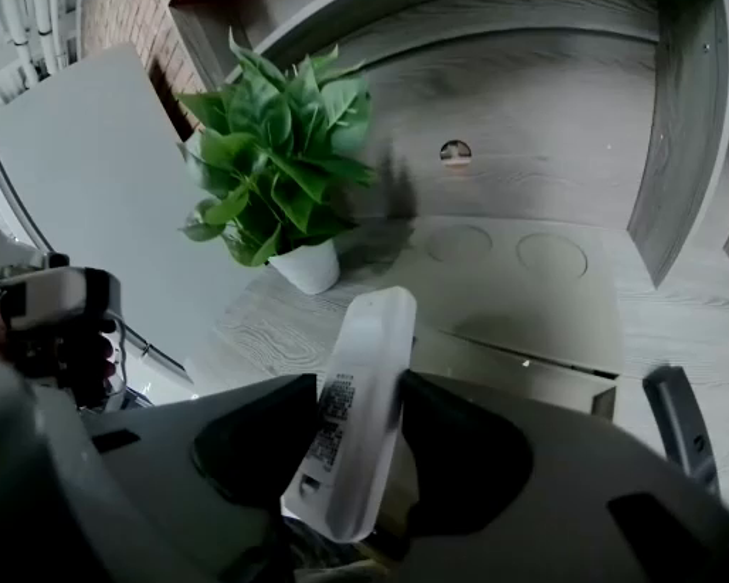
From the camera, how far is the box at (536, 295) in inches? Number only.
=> 6.7
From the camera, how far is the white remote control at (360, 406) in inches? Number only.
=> 3.6
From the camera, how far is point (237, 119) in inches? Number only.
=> 5.1
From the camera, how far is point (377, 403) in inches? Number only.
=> 3.6
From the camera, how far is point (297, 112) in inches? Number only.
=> 5.6
